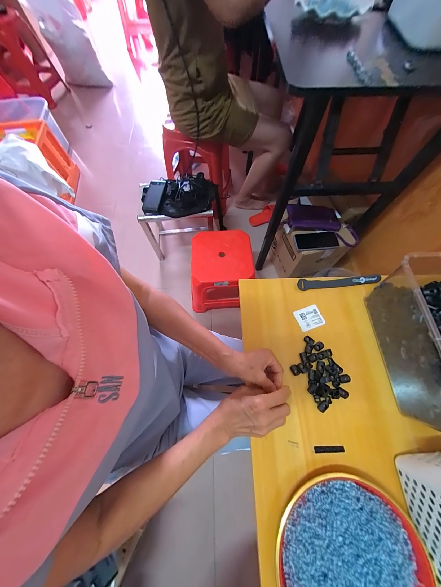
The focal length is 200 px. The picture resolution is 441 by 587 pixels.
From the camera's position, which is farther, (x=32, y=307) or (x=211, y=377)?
(x=211, y=377)

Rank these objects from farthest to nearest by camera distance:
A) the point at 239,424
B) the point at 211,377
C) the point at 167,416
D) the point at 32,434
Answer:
the point at 211,377, the point at 167,416, the point at 239,424, the point at 32,434

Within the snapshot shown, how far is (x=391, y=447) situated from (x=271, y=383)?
245mm

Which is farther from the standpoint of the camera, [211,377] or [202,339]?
[211,377]

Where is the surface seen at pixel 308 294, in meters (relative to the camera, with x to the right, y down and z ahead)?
(0.210, 0.002, 0.471)

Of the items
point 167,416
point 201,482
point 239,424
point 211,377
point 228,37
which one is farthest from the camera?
point 228,37

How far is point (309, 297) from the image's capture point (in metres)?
0.469

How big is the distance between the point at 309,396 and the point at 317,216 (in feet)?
2.319

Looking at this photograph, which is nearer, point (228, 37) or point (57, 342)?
point (57, 342)

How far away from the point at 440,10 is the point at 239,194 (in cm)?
83.0

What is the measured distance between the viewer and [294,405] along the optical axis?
0.381 metres

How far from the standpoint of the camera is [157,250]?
102.2cm

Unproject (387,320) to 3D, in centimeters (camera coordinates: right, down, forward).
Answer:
(34.7, 5.7, 40.9)

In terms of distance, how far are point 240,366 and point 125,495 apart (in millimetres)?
229

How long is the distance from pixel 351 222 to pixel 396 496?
86.9 cm

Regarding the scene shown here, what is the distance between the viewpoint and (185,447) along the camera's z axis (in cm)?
30.0

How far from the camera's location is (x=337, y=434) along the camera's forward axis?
1.191ft

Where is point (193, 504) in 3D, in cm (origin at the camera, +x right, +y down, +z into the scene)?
(-9.6, 76.2, 71.1)

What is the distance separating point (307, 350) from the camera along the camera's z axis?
1.370 ft

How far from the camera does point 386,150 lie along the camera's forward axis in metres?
0.564

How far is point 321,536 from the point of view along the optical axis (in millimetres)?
299

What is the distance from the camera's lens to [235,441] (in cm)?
40.5

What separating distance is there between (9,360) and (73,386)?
61mm
